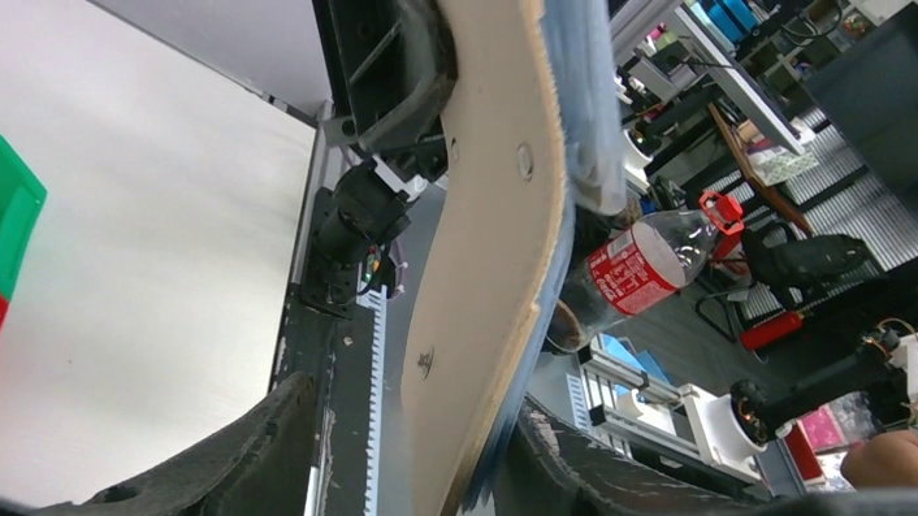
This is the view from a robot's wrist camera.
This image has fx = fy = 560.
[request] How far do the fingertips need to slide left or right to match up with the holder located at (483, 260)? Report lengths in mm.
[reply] right: 18 mm
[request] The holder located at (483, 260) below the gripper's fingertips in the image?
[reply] no
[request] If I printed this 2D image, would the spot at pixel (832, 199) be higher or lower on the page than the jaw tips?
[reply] higher
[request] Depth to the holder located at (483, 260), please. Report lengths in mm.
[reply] around 115 mm
